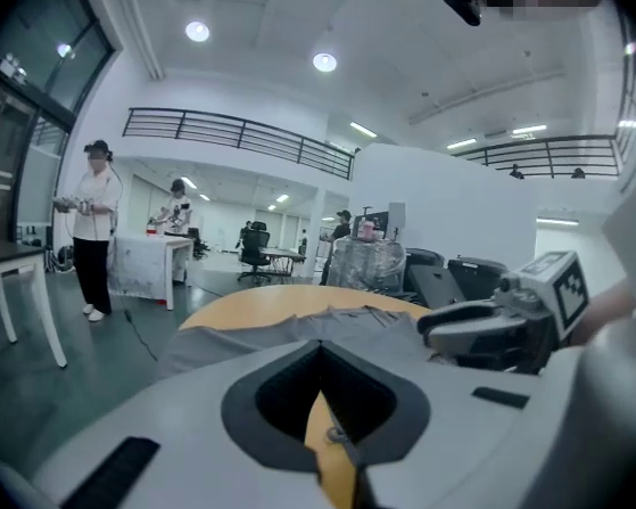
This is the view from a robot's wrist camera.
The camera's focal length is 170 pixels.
(1) How much distance separates the camera from the surface at column 304, row 157? Answer in m. Roughly is fine. Reply in plain English.
Solution: 4.0 metres, roughly.
(2) Which is the more faraway one, the surface at column 176, row 246 or the surface at column 232, row 149? Reply in plain English.
Solution: The farther one is the surface at column 232, row 149.
(3) How far is the surface at column 225, row 208 to the surface at column 211, row 203? Answer in m. Roughly is fine. Reply in plain English.
Solution: ~0.7 metres
(4) please estimate depth for the surface at column 451, row 166
Answer in m. Roughly is fine. Reply in plain English.
Solution: I'd say 2.1 metres.
